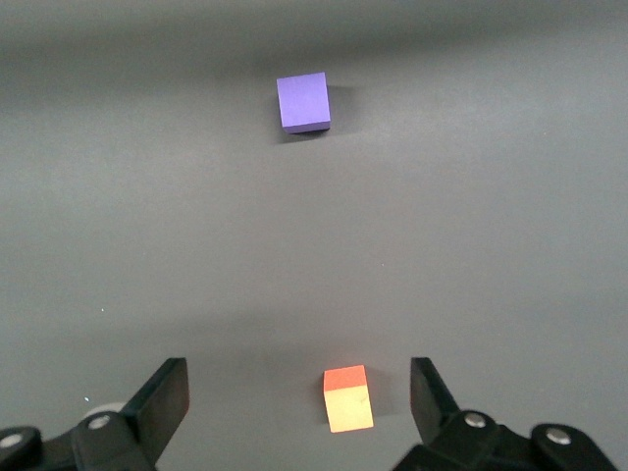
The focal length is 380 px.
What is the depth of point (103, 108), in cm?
54.4
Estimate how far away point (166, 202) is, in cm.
55.8
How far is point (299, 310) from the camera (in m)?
0.57
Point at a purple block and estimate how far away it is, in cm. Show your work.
Pixel: (304, 102)
Edge pixels: (280, 106), (328, 100)
Apparent size = √((328 − 280)² + (106 − 100)²) = 48 px
Real size ≈ 6.1 cm
Depth = focal length × real size / apparent size = 380 × 6.1 / 48 = 48.3 cm
